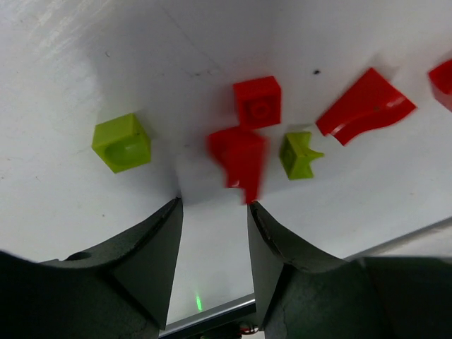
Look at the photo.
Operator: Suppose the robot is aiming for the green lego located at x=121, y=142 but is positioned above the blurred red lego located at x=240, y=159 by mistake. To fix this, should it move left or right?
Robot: left
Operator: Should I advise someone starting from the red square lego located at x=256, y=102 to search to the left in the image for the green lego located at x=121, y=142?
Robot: yes
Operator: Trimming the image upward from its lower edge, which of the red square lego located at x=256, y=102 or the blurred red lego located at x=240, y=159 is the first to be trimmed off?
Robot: the blurred red lego
